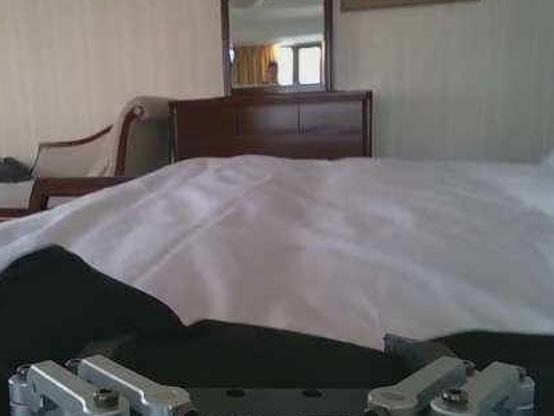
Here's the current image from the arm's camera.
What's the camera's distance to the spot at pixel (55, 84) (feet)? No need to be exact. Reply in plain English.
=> The distance between the camera and the spot at pixel (55, 84) comes out to 12 ft.
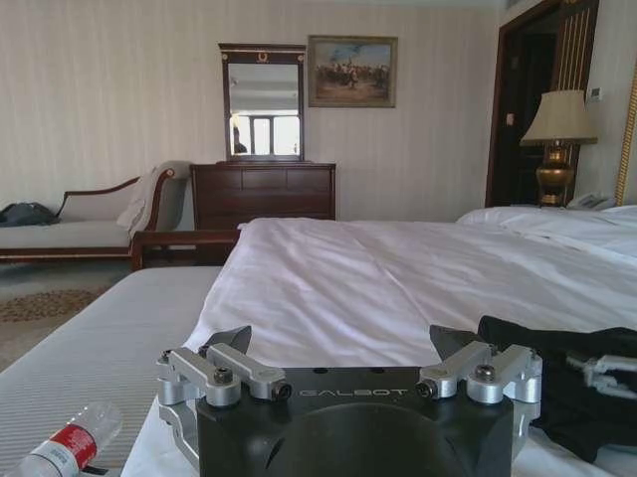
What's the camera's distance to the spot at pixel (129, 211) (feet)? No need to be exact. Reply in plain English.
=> The distance between the camera and the spot at pixel (129, 211) comes out to 10 ft.
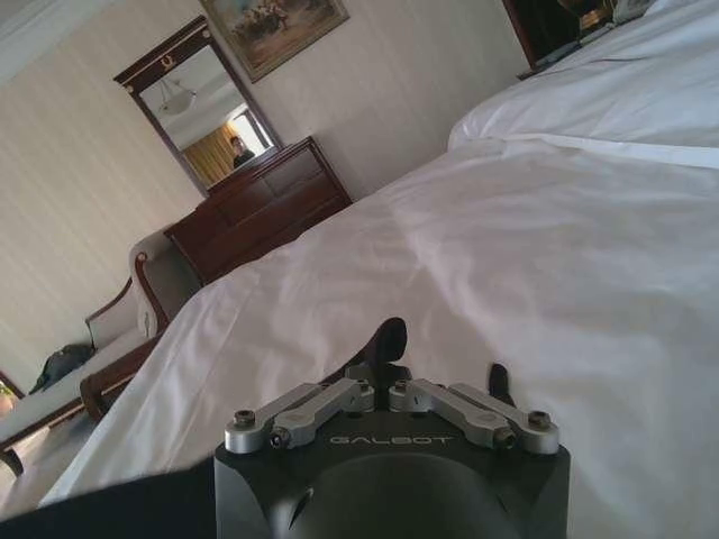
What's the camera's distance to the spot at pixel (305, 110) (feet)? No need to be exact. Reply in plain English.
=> The distance between the camera and the spot at pixel (305, 110) comes out to 10 ft.
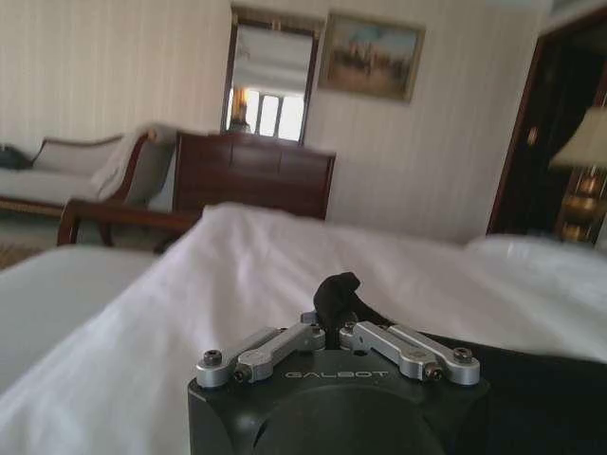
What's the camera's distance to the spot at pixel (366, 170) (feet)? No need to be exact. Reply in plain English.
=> The distance between the camera and the spot at pixel (366, 170) comes out to 11 ft.
